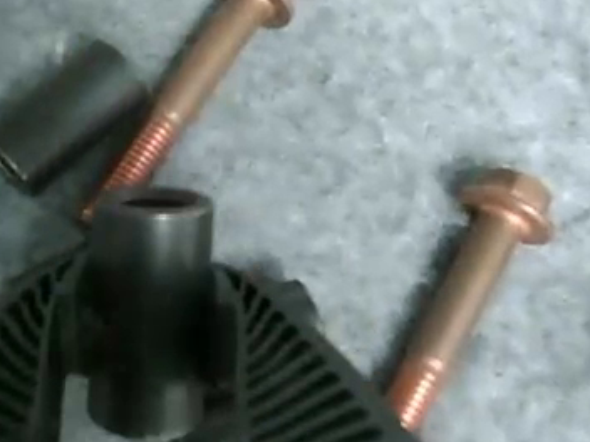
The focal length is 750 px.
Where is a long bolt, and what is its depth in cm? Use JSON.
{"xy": [510, 200], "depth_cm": 15.6}
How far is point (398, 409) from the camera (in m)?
0.148
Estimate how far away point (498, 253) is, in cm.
15.6
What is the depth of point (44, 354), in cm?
10.0
